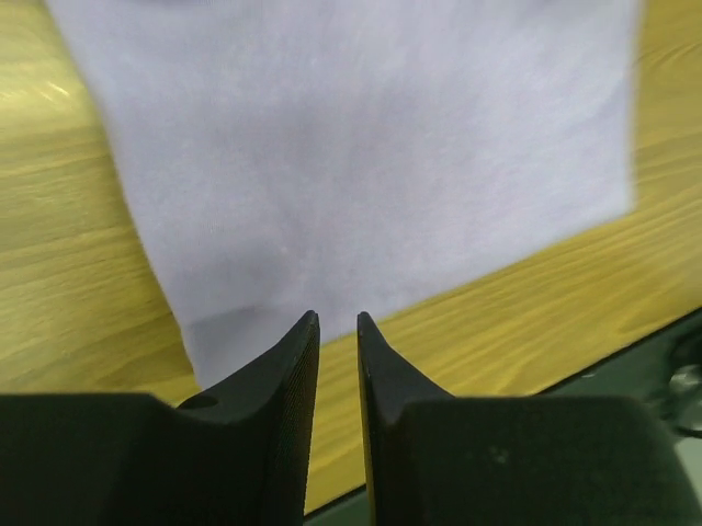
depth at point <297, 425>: 9.1 centimeters
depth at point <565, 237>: 25.6 centimeters
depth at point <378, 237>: 19.9 centimeters
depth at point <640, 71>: 24.8 centimeters
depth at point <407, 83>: 18.5 centimeters
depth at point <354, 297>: 20.2 centimeters
